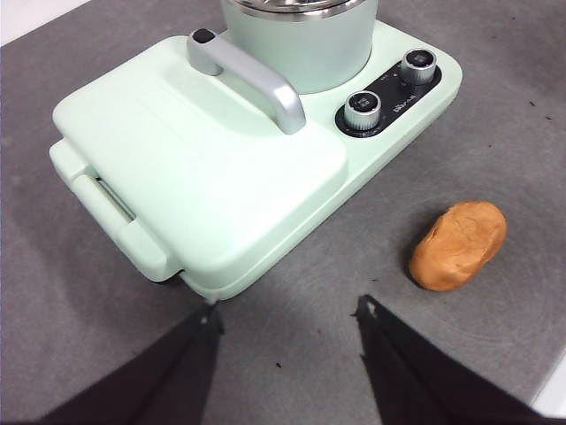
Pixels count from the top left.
Question: If this photo were mirrored horizontally, would the potato appear to the left or right of the knob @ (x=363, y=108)?
Answer: left

Question: Splitting the picture with one vertical line so the potato and the knob land on different sides, which side gets the potato: right or left?
Answer: right

Question: Treating the image as a 2D array with row 0 at the bottom, is the knob in a higher-numbered row than the potato?
Answer: yes

